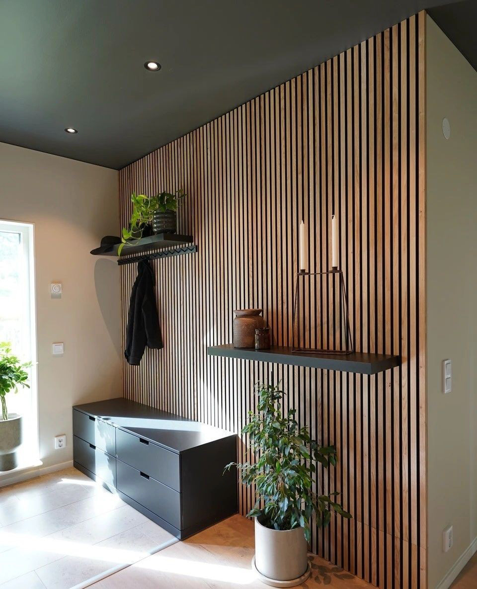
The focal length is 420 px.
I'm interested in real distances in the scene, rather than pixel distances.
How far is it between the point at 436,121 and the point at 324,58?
0.70 m

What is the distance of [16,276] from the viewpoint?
3.53m

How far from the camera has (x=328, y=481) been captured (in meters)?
2.24

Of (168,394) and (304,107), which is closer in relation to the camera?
(304,107)

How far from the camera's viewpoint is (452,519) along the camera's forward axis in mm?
2107

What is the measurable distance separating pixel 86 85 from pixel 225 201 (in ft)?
3.56

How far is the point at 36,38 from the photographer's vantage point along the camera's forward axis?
2002 millimetres

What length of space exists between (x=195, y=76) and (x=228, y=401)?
6.72 feet

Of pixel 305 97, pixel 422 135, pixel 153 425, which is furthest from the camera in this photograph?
pixel 153 425

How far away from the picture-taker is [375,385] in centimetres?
204

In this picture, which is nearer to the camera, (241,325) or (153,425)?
(241,325)

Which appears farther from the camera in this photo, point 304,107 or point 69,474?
point 69,474

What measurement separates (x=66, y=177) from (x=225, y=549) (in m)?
3.19

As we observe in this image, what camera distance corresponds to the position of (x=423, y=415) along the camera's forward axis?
1.86 m

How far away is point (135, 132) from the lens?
3.17 metres

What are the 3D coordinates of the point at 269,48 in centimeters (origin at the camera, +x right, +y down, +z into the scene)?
(16, -125, 213)

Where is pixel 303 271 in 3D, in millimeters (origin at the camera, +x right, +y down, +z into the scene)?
(331, -119, 2131)

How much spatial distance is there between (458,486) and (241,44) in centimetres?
252

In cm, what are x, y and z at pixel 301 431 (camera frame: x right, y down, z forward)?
(33, 73, 221)

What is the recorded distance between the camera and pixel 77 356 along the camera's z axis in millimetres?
3760

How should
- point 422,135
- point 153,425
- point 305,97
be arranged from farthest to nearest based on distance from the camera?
point 153,425 > point 305,97 > point 422,135

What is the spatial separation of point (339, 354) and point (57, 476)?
8.99 feet

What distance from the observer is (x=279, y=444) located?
83.1 inches
